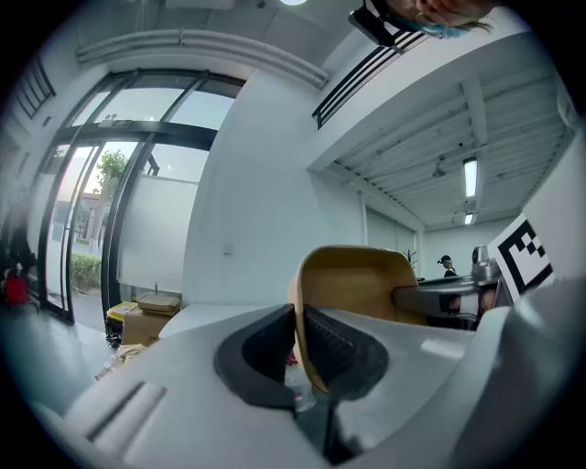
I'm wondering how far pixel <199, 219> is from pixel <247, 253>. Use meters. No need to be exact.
0.5
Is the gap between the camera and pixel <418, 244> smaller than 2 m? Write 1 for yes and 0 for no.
0
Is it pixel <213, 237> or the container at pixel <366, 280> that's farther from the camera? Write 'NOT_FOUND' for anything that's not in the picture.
pixel <213, 237>
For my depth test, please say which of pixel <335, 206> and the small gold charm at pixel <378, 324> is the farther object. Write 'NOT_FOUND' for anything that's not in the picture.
NOT_FOUND
